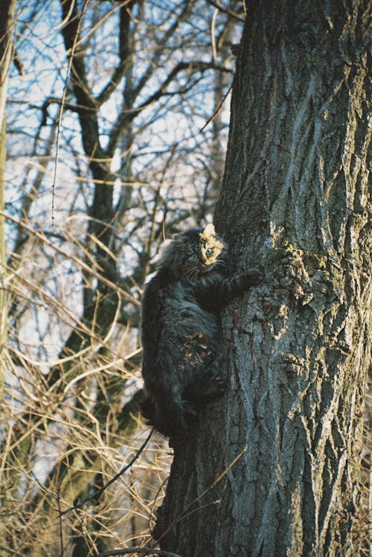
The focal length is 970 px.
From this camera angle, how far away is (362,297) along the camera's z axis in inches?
183

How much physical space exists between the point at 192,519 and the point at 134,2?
12.2 metres

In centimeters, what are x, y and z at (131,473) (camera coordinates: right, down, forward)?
(-38, 137, 677)

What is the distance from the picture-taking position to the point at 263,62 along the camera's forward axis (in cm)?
557

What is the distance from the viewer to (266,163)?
5.13 meters

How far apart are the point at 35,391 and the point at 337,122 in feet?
15.9

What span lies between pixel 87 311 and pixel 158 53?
4.62 m

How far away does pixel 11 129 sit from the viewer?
15.5 meters

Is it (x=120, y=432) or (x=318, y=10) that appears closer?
(x=318, y=10)

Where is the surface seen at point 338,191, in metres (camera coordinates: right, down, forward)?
(0.76, -0.43, 4.83)

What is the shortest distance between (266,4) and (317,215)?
1.77 metres

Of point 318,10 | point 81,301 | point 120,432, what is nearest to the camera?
point 318,10

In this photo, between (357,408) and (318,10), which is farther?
(318,10)

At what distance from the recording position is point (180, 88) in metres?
16.2

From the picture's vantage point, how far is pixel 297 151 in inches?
197

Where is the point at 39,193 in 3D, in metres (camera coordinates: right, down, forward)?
(-1.54, -0.90, 10.15)

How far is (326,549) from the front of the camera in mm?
3709

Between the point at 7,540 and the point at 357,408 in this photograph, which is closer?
the point at 357,408

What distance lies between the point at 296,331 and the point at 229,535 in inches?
41.6

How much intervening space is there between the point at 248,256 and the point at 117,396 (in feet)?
29.2

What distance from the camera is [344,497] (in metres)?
3.96

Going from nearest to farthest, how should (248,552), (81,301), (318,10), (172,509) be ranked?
(248,552) < (172,509) < (318,10) < (81,301)

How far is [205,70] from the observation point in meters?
14.6
